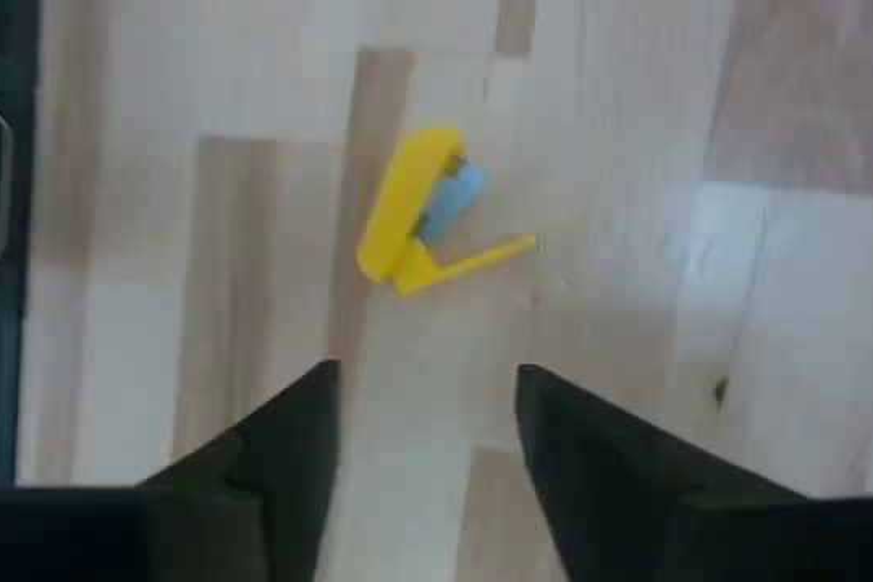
<question>Tell me whether the jaws would still fall short of the yellow stapler remover at pixel (432,185) once pushed 0.6 inches along their axis.</question>
<answer>Yes</answer>
<question>In the image seen by the wrist camera, must the arm shift upward or downward to aim at the yellow stapler remover at pixel (432,185)?</question>
<answer>Up</answer>
